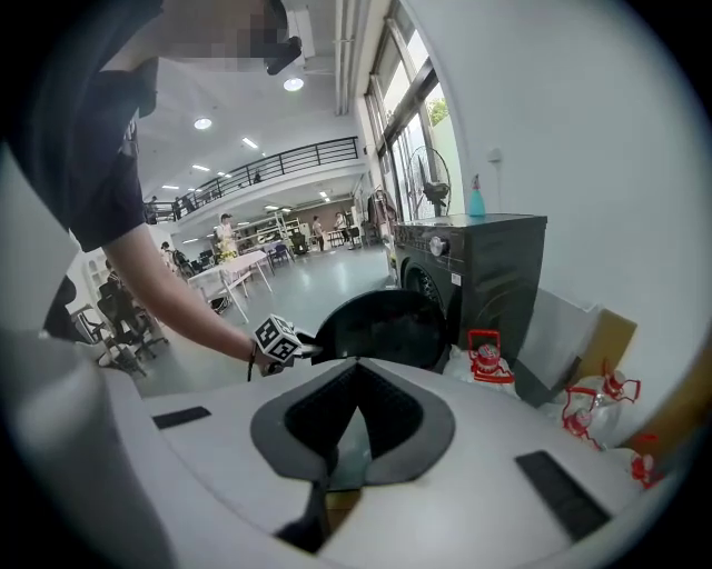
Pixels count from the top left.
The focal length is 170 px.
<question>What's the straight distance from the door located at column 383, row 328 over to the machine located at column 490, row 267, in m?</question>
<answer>0.39 m.</answer>
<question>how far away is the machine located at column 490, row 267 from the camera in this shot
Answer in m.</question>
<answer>0.45 m.</answer>
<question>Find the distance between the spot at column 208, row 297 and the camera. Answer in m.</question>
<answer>1.71 m.</answer>
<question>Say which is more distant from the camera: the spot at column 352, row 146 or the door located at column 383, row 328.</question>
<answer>The spot at column 352, row 146.</answer>
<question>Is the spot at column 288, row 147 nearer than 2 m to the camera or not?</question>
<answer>No.</answer>
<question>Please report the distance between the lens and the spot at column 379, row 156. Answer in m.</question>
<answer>4.04 m.</answer>
